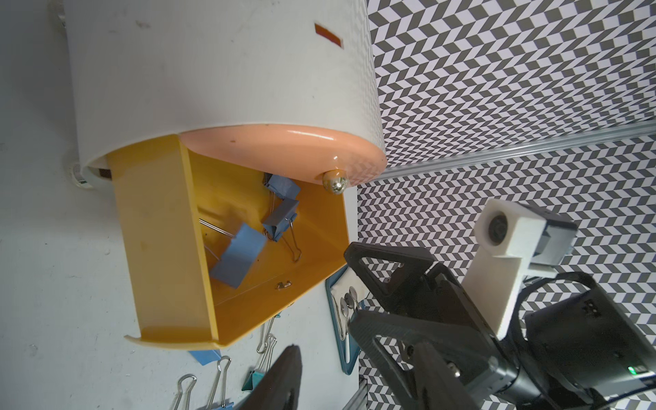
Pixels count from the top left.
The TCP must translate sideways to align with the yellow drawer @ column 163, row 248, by 110 millimetres to the left.
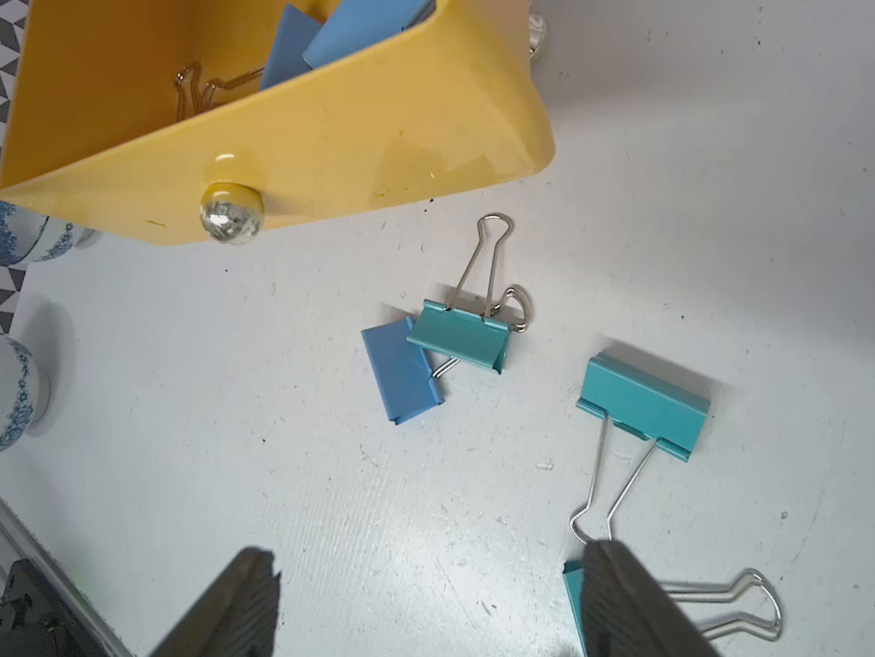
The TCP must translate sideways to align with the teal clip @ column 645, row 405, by 106 millimetres to the right.
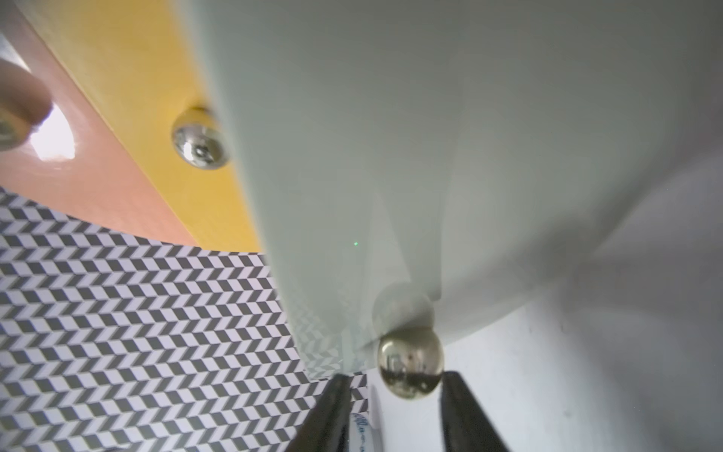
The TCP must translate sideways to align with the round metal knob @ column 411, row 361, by 8 millimetres to the right.
